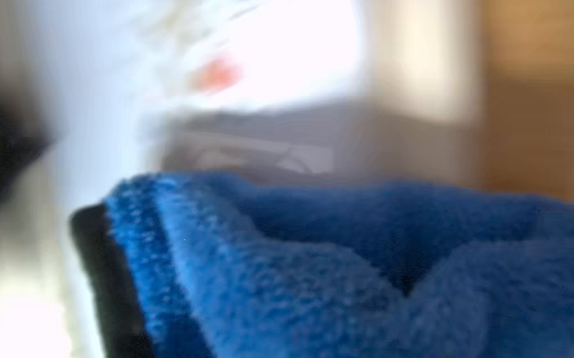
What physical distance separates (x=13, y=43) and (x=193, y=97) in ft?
0.182

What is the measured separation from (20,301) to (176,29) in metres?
0.097

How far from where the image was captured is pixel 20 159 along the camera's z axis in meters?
0.125

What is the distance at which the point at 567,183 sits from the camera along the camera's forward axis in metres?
0.091

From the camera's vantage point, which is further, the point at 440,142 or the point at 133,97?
the point at 133,97

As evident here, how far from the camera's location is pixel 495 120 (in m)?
0.095

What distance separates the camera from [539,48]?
0.302 ft

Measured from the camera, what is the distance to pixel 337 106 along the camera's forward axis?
0.340ft

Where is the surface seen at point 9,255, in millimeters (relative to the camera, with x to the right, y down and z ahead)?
(-85, 24, 137)

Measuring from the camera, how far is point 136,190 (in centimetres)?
9.2

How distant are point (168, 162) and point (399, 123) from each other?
0.066 meters

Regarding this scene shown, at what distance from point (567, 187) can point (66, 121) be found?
14.4 cm

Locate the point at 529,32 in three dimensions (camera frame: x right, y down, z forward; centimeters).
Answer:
(6.4, -3.6, 9.2)

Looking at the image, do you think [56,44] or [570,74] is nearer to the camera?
[570,74]

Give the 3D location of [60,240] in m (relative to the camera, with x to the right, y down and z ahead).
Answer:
(-0.067, 0.019, 0.131)

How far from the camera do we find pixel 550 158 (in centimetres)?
9.2

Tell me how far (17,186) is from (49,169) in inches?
0.48

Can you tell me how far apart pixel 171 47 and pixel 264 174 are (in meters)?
0.041

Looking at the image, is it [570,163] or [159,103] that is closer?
[570,163]

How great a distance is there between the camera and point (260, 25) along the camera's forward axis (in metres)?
0.108

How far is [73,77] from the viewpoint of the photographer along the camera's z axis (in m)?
0.125
